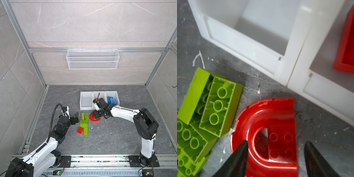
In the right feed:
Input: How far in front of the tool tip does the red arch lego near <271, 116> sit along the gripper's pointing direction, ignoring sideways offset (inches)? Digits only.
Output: 1.0
